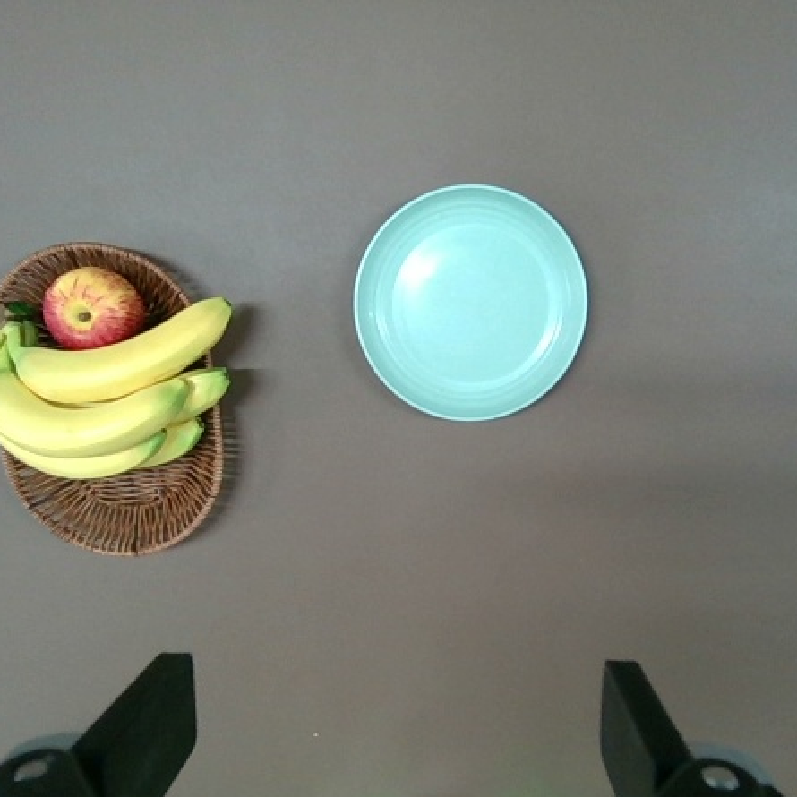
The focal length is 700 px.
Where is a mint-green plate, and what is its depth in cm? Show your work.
Position in the image: (470, 296)
Edge pixels: (471, 185), (471, 419)
Apparent size = 419 - 185 = 234 px
Actual size ≈ 19.8 cm
Depth = focal length * actual size / apparent size = 700 * 19.8 / 234 = 59.2 cm
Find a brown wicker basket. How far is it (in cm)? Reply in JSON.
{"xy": [140, 511], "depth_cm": 65.3}
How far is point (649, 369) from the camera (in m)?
0.62
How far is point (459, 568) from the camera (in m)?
0.67
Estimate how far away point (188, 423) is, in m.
0.59
